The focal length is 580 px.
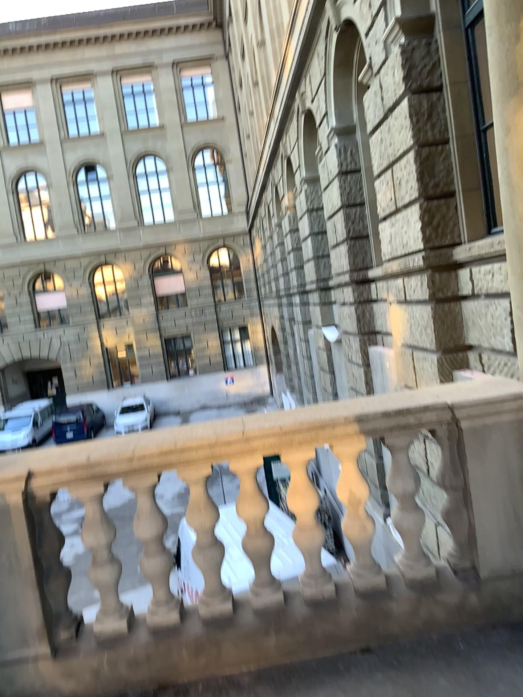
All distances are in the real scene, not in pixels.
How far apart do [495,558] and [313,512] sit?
2.64 ft

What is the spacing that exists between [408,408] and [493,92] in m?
1.41

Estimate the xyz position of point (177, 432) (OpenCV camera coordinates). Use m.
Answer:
(-0.35, 0.38, 2.41)

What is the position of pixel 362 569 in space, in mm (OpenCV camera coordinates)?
(448, 1002, 2547)

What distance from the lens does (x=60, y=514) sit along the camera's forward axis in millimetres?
2455

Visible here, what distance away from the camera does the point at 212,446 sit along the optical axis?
2391 millimetres

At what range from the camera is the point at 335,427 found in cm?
242

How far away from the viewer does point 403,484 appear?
8.38 ft

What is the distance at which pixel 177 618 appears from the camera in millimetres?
2516

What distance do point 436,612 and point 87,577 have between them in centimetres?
152

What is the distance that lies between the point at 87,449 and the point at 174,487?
1.32 ft

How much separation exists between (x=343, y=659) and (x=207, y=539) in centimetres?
74

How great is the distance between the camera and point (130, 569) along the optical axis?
256 centimetres

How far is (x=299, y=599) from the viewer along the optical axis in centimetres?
249

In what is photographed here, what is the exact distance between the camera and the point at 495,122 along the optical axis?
251cm

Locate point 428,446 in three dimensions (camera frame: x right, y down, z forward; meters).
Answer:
(0.74, 0.47, 2.55)

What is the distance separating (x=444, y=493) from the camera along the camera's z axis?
2.58 m

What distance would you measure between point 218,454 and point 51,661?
1.10 meters
